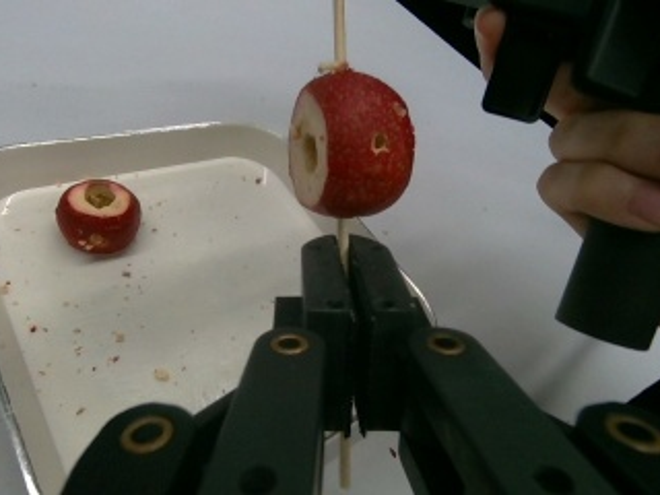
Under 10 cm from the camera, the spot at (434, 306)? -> No
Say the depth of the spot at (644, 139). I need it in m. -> 0.115 m
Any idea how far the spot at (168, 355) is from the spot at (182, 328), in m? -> 0.012 m
